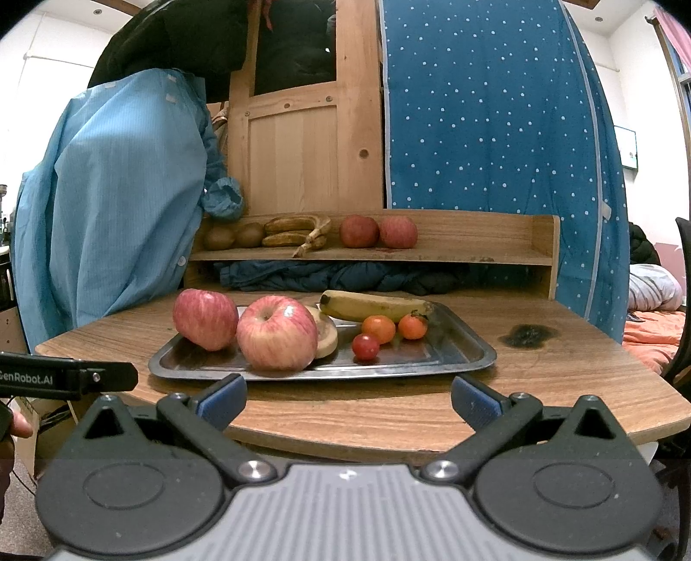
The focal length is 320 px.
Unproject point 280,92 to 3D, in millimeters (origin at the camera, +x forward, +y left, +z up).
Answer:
(572, 147, 445)

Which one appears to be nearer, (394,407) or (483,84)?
(394,407)

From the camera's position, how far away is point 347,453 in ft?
0.556

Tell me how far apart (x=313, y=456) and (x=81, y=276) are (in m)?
0.475

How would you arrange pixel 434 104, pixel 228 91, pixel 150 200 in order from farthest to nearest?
pixel 228 91, pixel 434 104, pixel 150 200

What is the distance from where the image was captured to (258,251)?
0.569m

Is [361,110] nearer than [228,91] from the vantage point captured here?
Yes

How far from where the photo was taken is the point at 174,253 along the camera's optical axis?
0.525m

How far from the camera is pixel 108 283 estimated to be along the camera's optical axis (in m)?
0.404

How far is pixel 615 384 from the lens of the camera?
190 millimetres

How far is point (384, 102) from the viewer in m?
0.544

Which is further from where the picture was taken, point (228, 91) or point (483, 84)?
point (228, 91)

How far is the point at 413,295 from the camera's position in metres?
0.501

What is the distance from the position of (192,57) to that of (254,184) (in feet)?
1.146

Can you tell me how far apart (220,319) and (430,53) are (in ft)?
1.970

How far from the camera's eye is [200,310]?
0.268 meters

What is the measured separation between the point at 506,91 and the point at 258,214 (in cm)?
57.4

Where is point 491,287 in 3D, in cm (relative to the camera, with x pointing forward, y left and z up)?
(53.2, -25.3, 2.1)

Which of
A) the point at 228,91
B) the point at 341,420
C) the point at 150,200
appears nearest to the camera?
the point at 341,420

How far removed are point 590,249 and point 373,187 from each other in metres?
0.441

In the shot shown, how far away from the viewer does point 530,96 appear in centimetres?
44.2

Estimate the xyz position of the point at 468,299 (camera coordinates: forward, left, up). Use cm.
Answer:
(46.8, -18.3, 0.1)

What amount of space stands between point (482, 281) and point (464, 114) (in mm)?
322
